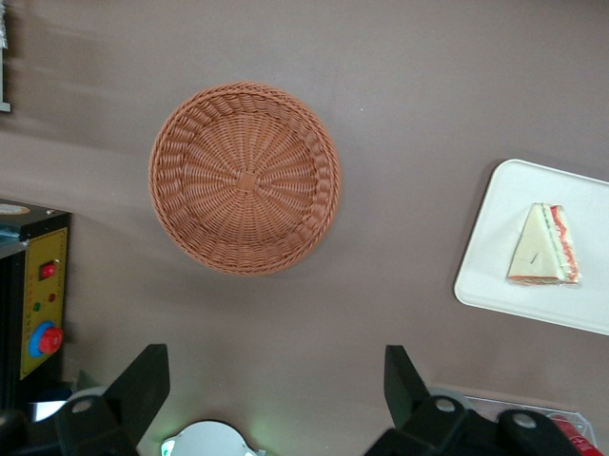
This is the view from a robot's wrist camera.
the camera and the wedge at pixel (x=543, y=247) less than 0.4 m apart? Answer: no
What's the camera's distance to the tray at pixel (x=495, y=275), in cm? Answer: The camera is 66.1 cm from the tray at pixel (x=495, y=275).
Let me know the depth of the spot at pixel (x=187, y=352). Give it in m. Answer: The camera is 0.684 m from the spot at pixel (x=187, y=352).
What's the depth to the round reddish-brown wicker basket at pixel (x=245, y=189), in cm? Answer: Roughly 60.4 cm from the viewpoint.
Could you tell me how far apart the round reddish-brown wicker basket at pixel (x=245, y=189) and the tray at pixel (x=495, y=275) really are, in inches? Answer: Roughly 18.4 in in a straight line.
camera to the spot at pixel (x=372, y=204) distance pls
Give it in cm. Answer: Around 62.9 cm.
